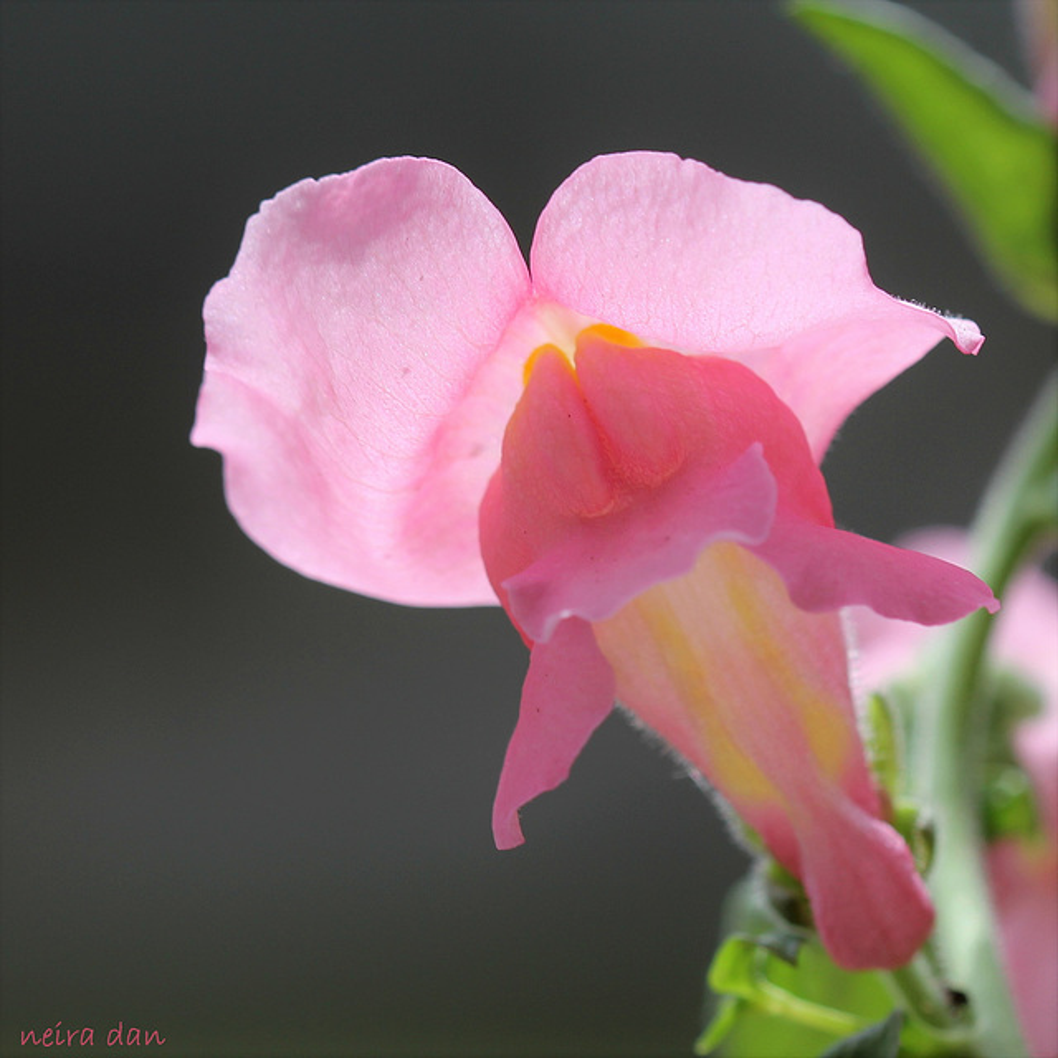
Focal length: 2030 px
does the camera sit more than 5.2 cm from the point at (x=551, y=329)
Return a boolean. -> True
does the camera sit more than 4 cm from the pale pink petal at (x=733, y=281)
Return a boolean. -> True
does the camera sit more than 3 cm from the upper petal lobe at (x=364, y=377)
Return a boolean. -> True
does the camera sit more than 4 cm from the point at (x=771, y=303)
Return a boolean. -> True
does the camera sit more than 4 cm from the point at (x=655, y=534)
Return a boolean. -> True
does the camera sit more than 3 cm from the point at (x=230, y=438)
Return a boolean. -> True
